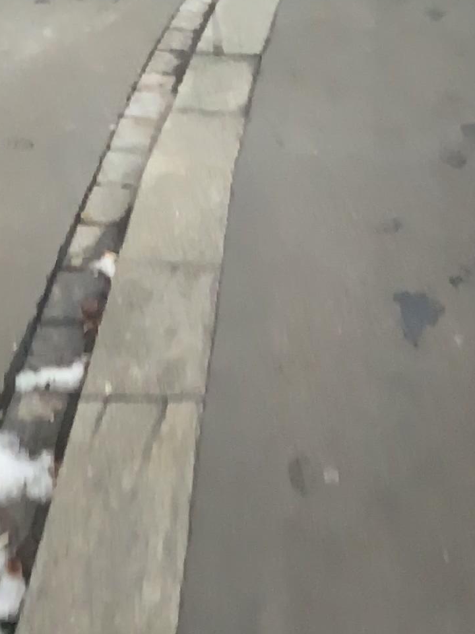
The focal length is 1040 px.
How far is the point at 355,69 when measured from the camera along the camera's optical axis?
11.6 ft

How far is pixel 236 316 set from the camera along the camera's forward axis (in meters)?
2.27

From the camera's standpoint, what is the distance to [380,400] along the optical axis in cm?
202

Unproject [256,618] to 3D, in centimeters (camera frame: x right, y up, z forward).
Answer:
(3, -46, 161)

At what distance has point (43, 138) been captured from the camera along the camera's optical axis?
3.20 metres

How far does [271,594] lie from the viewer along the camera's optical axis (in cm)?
165

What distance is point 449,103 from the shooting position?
3.28m

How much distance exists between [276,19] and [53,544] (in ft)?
9.00

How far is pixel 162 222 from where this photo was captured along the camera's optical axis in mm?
2628

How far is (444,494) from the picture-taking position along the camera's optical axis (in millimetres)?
1820

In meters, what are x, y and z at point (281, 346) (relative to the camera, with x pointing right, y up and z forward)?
(0.09, -0.06, 2.17)

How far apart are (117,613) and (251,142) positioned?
1710mm

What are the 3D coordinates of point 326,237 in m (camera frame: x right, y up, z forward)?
(0.22, 0.19, 2.54)

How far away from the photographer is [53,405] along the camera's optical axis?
218 cm
